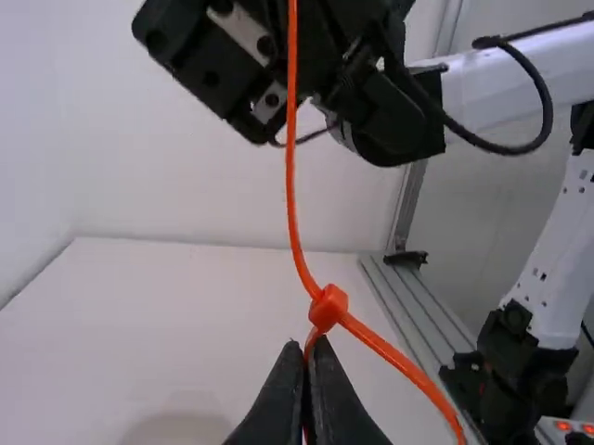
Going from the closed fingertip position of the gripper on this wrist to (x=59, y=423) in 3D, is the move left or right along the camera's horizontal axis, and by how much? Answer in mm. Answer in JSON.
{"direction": "left", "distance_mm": 287}

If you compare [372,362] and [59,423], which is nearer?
[59,423]

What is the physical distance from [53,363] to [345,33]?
579 millimetres

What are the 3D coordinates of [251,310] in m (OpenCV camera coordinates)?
(-0.099, 0.157, 0.676)

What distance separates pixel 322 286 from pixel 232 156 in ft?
1.186

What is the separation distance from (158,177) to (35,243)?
0.272 metres

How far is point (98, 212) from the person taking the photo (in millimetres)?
847

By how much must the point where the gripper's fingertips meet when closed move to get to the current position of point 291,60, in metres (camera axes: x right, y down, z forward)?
(-0.005, -0.088, 0.023)

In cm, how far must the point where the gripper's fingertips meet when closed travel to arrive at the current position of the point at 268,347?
52.3

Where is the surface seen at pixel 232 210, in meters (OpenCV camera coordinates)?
(-0.178, -0.037, 0.889)

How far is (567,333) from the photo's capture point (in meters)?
0.370

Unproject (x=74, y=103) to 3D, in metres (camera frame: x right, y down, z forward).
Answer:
(-0.482, -0.257, 0.751)

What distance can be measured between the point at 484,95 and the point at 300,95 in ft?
0.578

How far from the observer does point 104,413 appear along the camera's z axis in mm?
437

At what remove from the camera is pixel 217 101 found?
15.0 cm

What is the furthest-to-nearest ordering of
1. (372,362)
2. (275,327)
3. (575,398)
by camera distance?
(575,398)
(275,327)
(372,362)

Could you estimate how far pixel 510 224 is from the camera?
101.5cm

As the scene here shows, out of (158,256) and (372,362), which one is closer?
(372,362)

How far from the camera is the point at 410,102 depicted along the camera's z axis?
8.76 inches

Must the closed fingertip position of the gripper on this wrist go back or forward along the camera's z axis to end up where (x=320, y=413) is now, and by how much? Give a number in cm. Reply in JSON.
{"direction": "back", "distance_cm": 3.4}

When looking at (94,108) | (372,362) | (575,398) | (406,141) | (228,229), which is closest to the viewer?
(406,141)

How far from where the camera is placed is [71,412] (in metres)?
0.434

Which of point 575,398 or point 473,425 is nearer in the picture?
point 473,425

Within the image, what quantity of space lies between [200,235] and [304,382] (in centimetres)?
86.4

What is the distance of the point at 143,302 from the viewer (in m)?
0.649

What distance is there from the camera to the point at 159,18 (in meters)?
0.133

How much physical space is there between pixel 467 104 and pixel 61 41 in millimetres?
796
